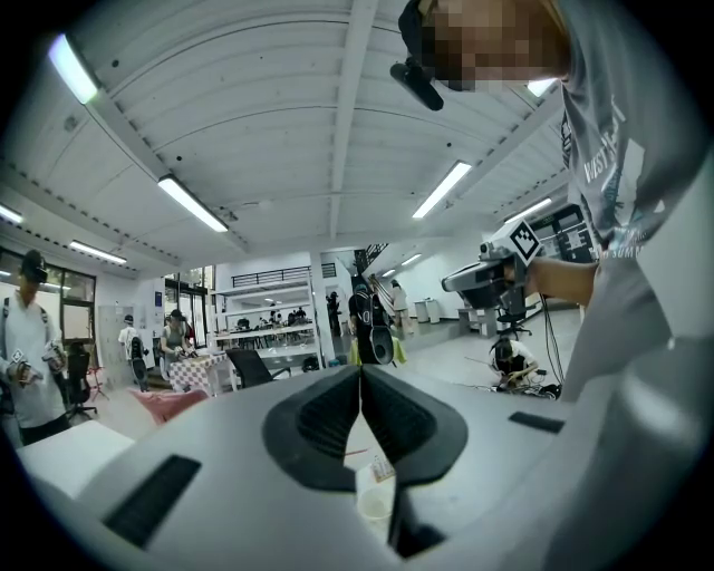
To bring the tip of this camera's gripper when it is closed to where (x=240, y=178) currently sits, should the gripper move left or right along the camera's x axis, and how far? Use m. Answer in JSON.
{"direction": "left", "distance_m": 1.308}

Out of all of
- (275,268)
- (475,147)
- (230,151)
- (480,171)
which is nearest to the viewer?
(230,151)

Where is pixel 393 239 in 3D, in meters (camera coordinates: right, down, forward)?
(0.770, -0.988, 3.557)

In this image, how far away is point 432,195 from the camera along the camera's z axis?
1793mm

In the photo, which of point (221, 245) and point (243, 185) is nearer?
point (243, 185)

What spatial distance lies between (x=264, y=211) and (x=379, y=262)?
10.363 feet

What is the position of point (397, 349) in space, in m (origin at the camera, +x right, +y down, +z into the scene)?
(0.543, 0.895, 2.180)

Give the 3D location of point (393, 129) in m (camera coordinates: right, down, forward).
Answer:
(0.333, -1.465, 1.241)

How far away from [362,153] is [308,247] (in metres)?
2.130

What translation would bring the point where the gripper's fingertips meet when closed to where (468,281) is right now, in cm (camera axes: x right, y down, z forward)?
(17.3, -5.8, 13.9)

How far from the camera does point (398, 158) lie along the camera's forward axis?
163.0 cm

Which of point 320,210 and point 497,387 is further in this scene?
point 320,210

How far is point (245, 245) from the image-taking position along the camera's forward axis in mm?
2924

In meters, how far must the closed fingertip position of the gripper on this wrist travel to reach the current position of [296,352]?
2.835

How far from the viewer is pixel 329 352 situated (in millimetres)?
3005

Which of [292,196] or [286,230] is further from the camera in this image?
[286,230]

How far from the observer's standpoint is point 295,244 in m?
3.219

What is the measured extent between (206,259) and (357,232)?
10.699 ft

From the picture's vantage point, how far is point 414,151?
151.5 centimetres

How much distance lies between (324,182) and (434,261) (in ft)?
12.192

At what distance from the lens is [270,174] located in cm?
154.1

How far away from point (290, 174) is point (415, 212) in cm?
169.4

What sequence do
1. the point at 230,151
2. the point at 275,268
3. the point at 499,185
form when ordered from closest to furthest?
the point at 230,151 < the point at 499,185 < the point at 275,268

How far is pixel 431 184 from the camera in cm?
213.1

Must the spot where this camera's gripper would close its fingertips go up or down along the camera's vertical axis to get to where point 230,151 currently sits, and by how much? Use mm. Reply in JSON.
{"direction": "up", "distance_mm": 1292}

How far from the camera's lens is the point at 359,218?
292.0 cm

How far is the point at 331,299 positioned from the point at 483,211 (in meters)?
4.712
